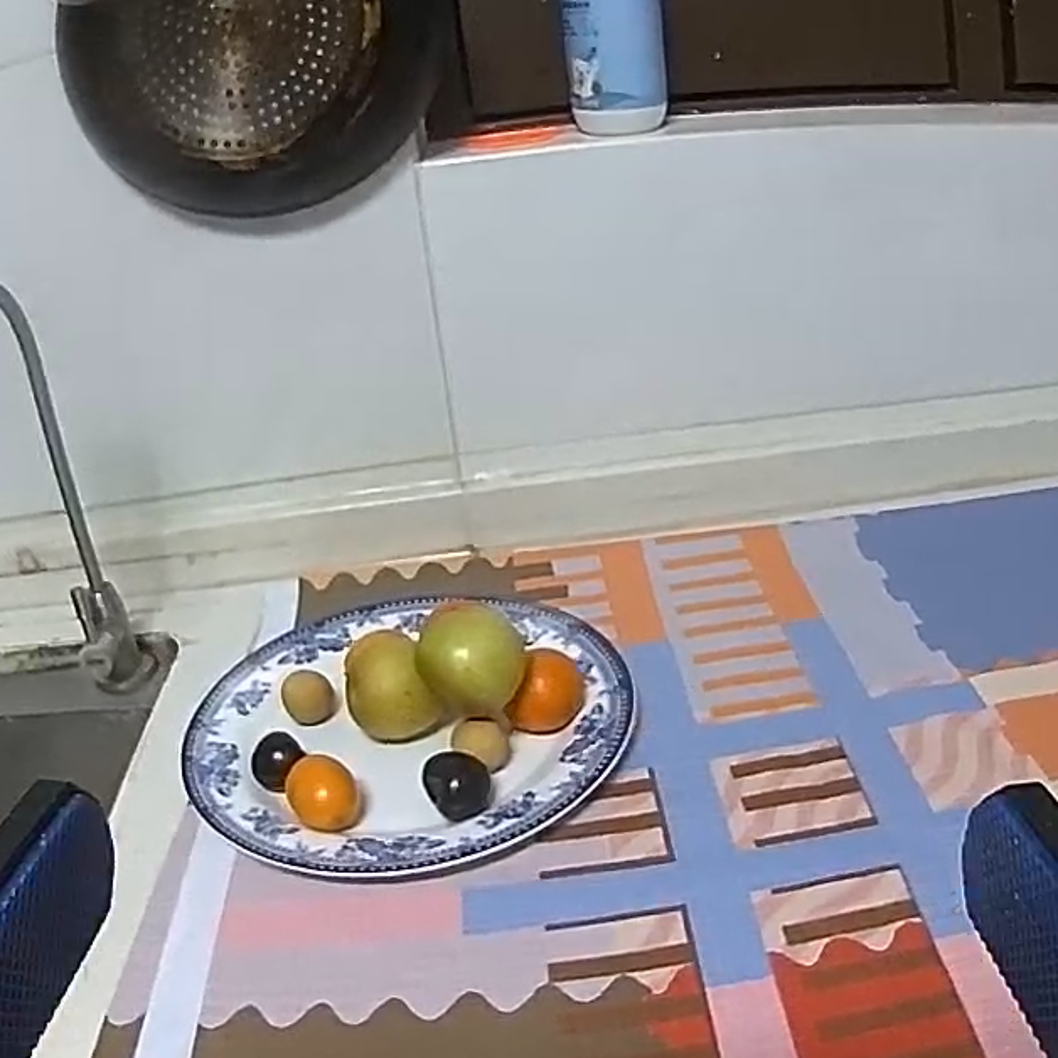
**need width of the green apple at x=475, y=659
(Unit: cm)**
4.8 cm.

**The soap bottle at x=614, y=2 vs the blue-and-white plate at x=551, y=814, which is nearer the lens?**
The blue-and-white plate.

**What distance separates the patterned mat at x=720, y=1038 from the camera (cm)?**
31.0 cm.

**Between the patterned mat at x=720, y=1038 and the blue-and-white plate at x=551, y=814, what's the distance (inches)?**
4.9 in.

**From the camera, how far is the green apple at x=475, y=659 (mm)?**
440 mm.

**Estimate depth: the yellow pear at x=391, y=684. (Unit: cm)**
46.2 cm.

